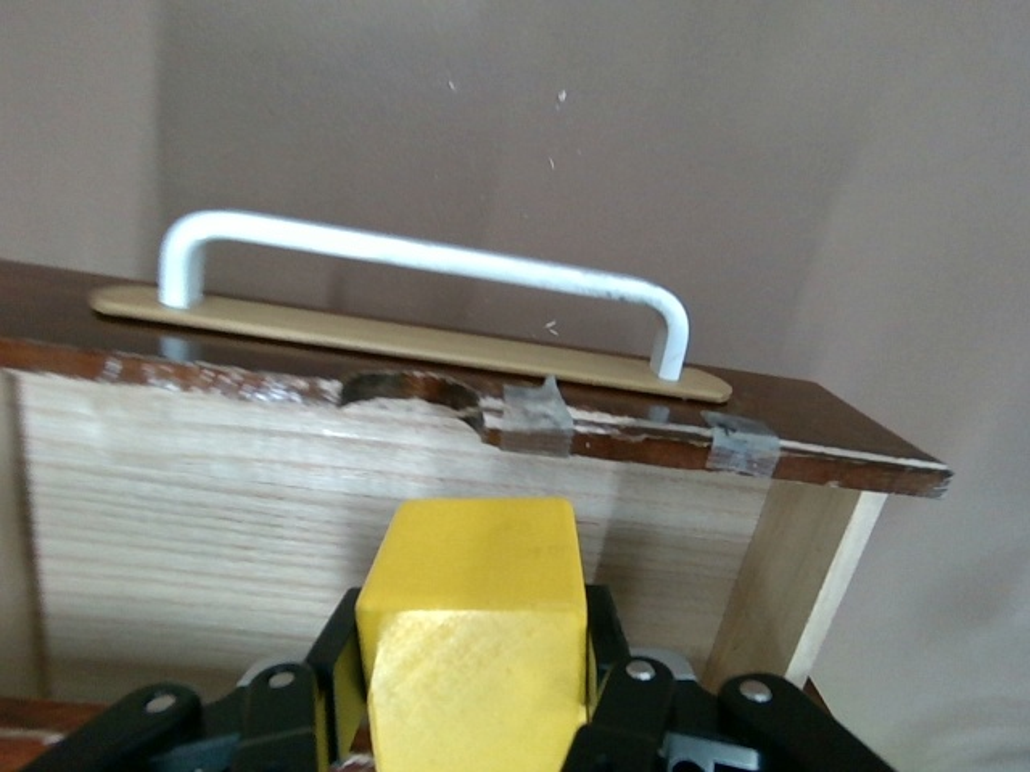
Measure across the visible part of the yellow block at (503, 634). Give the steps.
Real size ≈ 4.9 cm
Endpoints: (359, 637), (588, 633)
Size in pixels = √((588 - 359)² + (637 - 633)²) = 229 px
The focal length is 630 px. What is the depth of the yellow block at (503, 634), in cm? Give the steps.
Distance from the camera = focal length × real size / size in pixels = 630 × 4.9 / 229 = 13.5 cm
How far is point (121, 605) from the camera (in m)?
0.260
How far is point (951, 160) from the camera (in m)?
0.334
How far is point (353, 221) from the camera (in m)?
0.326
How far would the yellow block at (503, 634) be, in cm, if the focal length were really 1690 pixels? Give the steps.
Distance from the camera = focal length × real size / size in pixels = 1690 × 4.9 / 229 = 36.2 cm
